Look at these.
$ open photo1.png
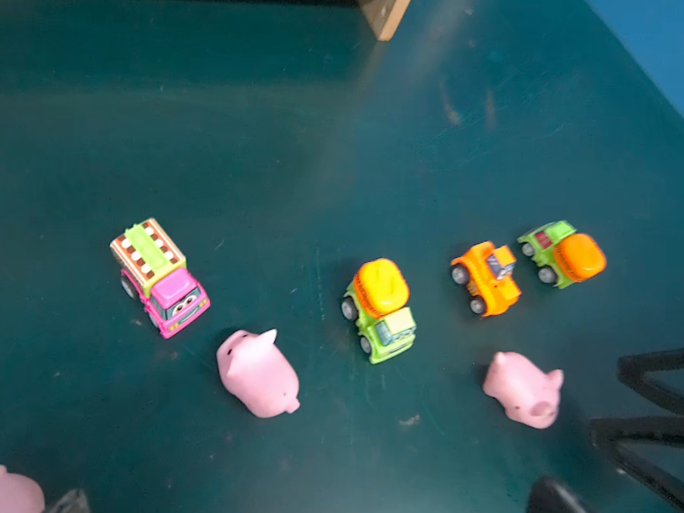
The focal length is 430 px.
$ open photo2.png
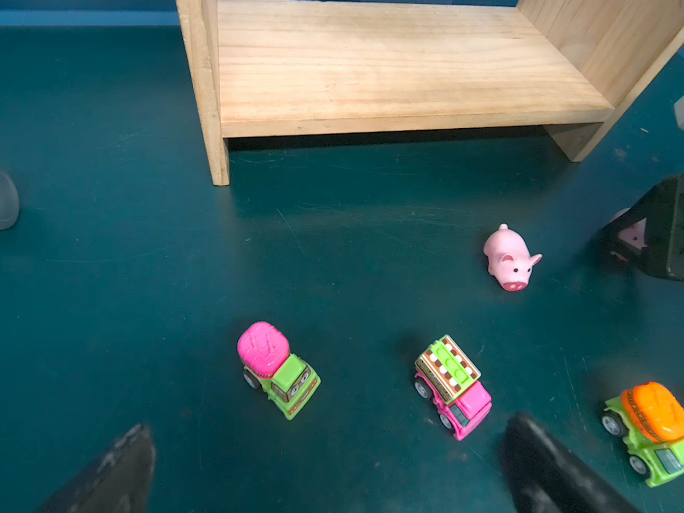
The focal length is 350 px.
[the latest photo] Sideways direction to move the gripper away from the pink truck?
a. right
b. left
b
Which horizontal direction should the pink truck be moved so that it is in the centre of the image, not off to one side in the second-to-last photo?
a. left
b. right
b
